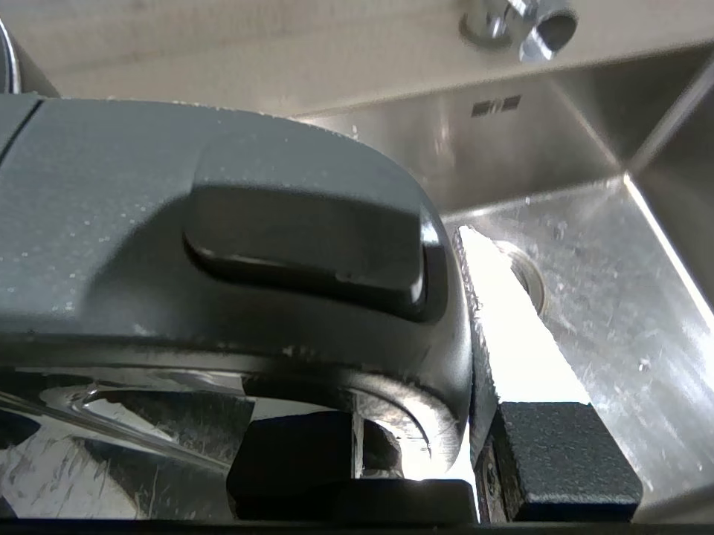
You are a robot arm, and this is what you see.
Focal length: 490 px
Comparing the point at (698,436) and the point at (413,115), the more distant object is the point at (698,436).
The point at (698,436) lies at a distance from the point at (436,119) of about 43.5 centimetres.
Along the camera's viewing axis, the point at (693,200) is 54.0 centimetres out.
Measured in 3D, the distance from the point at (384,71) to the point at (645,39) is 24.9 centimetres.
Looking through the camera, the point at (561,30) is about 39.7 centimetres away.
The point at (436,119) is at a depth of 44.5 centimetres.
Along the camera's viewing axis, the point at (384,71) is 41.4 centimetres out.
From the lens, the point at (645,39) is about 44.4 centimetres away.
